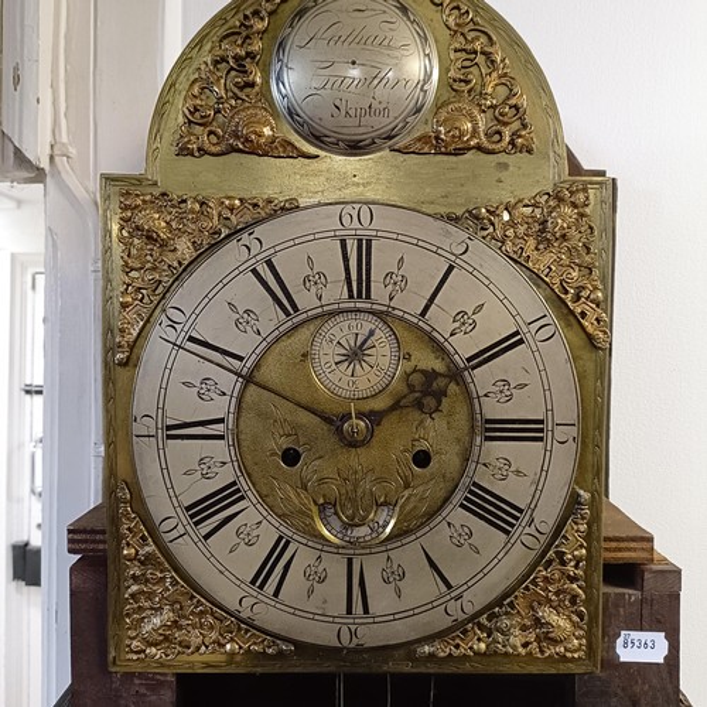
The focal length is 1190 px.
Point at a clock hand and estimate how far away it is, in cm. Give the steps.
Location: (258, 383)
Edges: (160, 337), (340, 423)
Size in the image = √((340 − 160)² + (423 − 337)²) = 199 px
True size ≈ 12.3 cm
Depth = focal length × true size ÷ size in the image = 1190 × 12.3 ÷ 199 = 73.6 cm
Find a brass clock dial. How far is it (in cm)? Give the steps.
Location: (361, 441)
Edges: (136, 386), (573, 467)
Size in the image = √((573 − 136)² + (467 − 386)²) = 444 px
True size ≈ 27.4 cm
Depth = focal length × true size ÷ size in the image = 1190 × 27.4 ÷ 444 = 73.4 cm
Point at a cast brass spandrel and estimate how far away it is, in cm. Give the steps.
Location: (170, 245)
Edges: (116, 294), (270, 198)
Size in the image = √((270 − 116)² + (294 − 198)²) = 181 px
True size ≈ 11.2 cm
Depth = focal length × true size ÷ size in the image = 1190 × 11.2 ÷ 181 = 73.6 cm
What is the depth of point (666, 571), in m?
0.73
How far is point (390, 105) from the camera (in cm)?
72.4
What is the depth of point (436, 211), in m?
0.73
